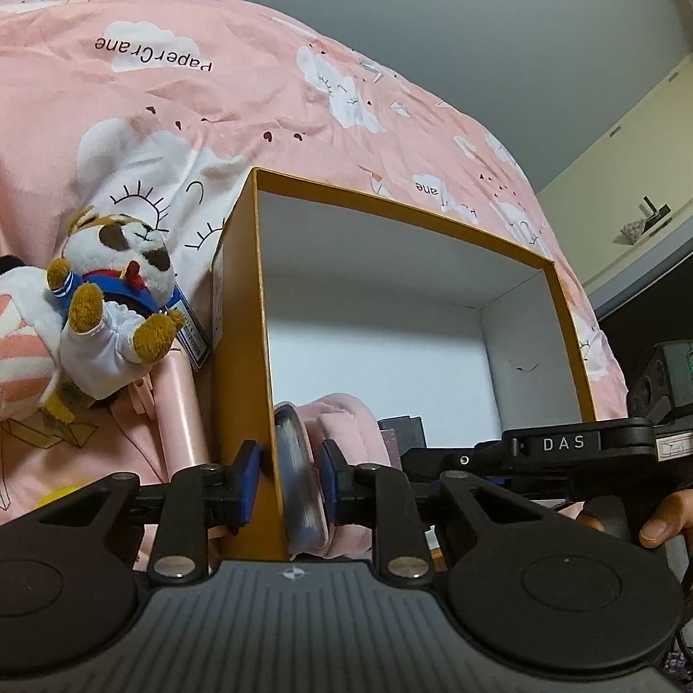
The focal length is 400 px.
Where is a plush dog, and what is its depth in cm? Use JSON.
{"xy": [115, 299], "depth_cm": 17.3}
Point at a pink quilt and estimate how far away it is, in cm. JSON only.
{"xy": [24, 134], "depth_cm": 19.4}
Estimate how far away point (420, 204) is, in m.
0.573
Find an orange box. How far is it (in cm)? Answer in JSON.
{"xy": [238, 331], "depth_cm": 21.5}
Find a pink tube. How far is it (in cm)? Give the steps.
Pixel: (182, 411)
Edge pixels: (155, 413), (199, 405)
Apparent span = sqrt((199 - 155)^2 + (413 - 405)^2) = 45 px
Actual span: about 2.8 cm
Distance = focal length * actual span / apparent span = 400 * 2.8 / 45 = 24.9 cm
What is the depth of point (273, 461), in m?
0.156
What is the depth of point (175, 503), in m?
0.083
